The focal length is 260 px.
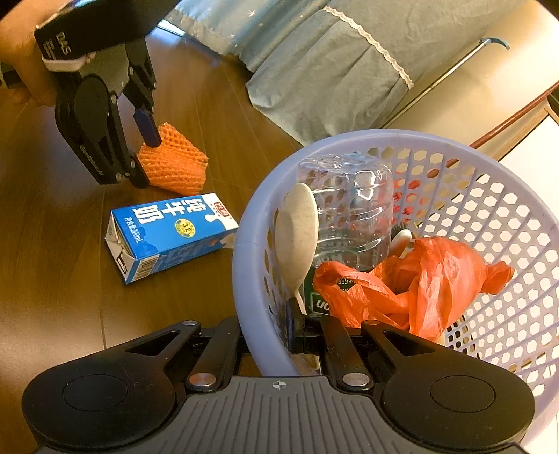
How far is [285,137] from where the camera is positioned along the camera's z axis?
0.65 m

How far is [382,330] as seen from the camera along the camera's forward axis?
78 mm

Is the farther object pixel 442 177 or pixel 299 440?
pixel 442 177

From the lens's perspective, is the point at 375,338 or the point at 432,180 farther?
the point at 432,180

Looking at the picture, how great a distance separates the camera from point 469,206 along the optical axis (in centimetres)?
18.4

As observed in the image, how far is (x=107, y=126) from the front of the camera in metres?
0.14

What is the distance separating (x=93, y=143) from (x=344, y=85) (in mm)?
669

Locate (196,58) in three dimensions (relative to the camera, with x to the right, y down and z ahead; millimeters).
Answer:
(-252, -554, 619)

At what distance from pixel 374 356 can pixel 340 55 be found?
0.74 meters

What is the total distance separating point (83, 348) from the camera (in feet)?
0.41

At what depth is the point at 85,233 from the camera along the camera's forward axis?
171 millimetres

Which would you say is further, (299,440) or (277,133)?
(277,133)

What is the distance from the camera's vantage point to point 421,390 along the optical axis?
0.05 meters

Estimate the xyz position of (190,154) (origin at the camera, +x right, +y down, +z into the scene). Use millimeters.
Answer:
(-102, -99, 276)

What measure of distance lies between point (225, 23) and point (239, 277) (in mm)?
916

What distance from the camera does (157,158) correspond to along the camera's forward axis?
0.24 meters

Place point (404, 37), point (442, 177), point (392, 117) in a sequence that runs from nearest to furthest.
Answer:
point (442, 177), point (404, 37), point (392, 117)

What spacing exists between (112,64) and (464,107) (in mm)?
1046

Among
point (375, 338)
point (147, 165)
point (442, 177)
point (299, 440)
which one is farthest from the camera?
point (147, 165)

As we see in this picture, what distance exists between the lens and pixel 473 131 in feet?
2.19

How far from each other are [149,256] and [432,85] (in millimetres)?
924

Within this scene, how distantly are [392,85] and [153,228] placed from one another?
72.8 centimetres

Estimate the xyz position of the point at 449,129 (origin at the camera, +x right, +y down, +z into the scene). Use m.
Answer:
(0.611, -0.401, 0.732)
